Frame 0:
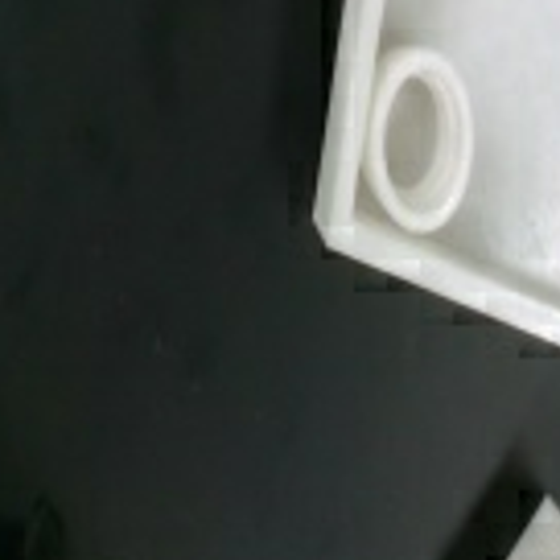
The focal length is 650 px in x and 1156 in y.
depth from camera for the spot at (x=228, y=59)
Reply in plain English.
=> Maybe 219 mm.
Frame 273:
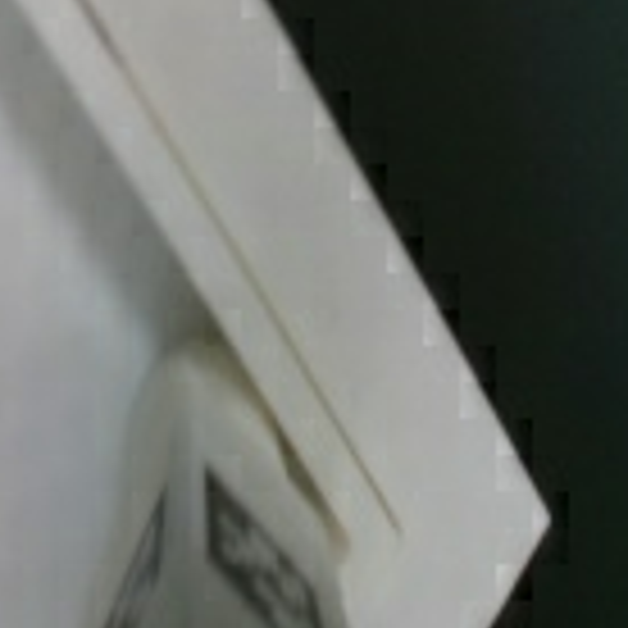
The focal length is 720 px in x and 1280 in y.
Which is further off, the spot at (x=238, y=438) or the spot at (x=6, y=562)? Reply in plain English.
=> the spot at (x=6, y=562)
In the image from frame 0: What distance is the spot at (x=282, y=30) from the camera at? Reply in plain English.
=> The depth is 220 mm.
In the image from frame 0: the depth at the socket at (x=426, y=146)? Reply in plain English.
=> The camera is 217 mm from the socket at (x=426, y=146).
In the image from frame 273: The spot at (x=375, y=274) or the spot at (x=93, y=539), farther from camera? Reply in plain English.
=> The spot at (x=93, y=539), I'd say.
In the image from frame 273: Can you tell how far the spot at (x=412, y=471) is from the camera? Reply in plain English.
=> About 135 mm.
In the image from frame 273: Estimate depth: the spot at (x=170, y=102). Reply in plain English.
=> It's roughly 119 mm from the lens.
